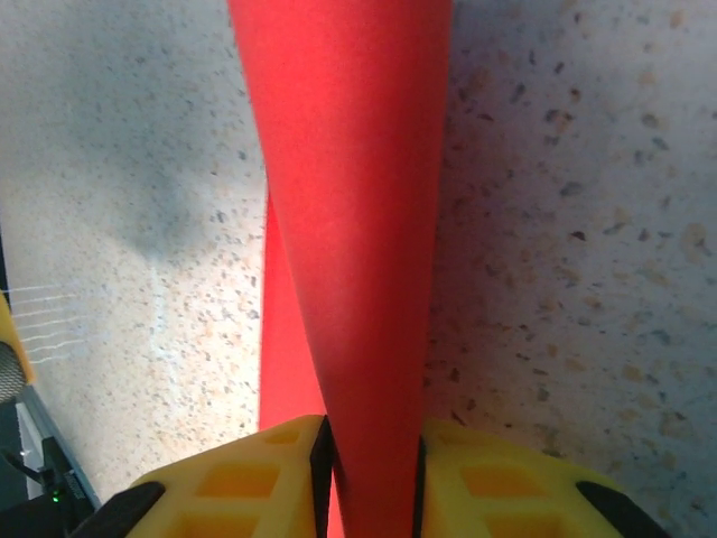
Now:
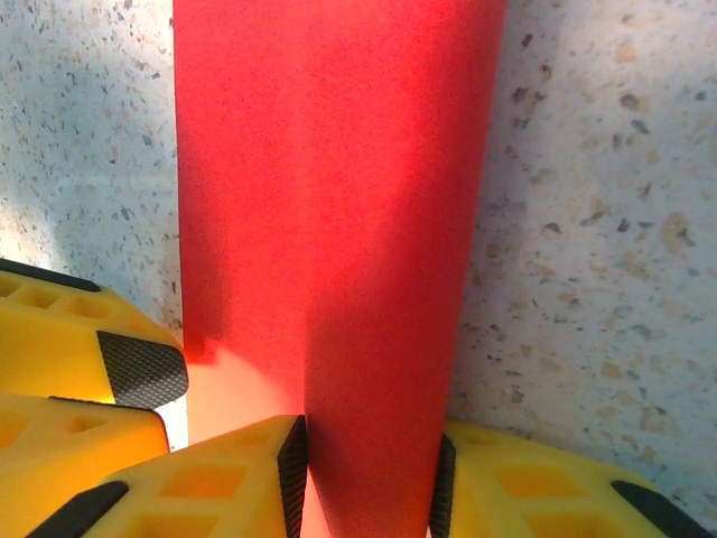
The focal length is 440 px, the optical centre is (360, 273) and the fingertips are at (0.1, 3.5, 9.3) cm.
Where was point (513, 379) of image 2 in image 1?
[540, 378]
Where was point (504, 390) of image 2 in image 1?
[532, 388]
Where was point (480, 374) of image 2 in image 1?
[510, 372]
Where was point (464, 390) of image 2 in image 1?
[495, 386]
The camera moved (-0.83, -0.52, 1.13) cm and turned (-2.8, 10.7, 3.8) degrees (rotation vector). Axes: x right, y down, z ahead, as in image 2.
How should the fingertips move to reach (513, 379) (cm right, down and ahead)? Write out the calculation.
Same point in image 1: (540, 378)
Lens distortion: small
Corrected for the turn = (540, 378) rotated by (2.8, -10.7, -3.8) degrees = (454, 342)
Parallax in x = 454 - 513 = -59 px
Pixels from centre = 454 - 360 = 94 px
Depth = (focal length · move right - pixels from centre · move ahead) / parallax = (440 · (-0.83) - 94 · 1.13) / (-59) = (-365.2 - 106.22) / (-59) = -471.42 / (-59) = 8.0 cm
Right of the camera = (x - centre x) · depth / focal length = (513 - 360) · 8.0 / 440 = 2.8 cm
Down from the camera = (y - centre y) · depth / focal length = (379 - 273) · 8.0 / 440 = 1.9 cm
From the fingertips = (right, down, depth) - fingertips = (2.8, 1.9, 8.0) - (0.1, 3.5, 9.3) = (2.7, -1.6, -1.3) cm
Between the fingers? no
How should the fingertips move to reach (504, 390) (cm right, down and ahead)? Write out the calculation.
Same point in image 1: (532, 388)
Lens distortion: small
Corrected for the turn = (532, 388) rotated by (2.8, -10.7, -3.8) degrees = (447, 352)
Parallax in x = 447 - 504 = -57 px
Pixels from centre = 447 - 360 = 87 px
Depth = (focal length · move right - pixels from centre · move ahead) / parallax = (440 · (-0.83) - 87 · 1.13) / (-57) = (-365.2 - 98.31) / (-57) = -463.51 / (-57) = 8.1 cm
Right of the camera = (x - centre x) · depth / focal length = (504 - 360) · 8.1 / 440 = 2.7 cm
Down from the camera = (y - centre y) · depth / focal length = (390 - 273) · 8.1 / 440 = 2.2 cm
From the fingertips = (right, down, depth) - fingertips = (2.7, 2.2, 8.1) - (0.1, 3.5, 9.3) = (2.6, -1.3, -1.2) cm
Between the fingers? maybe
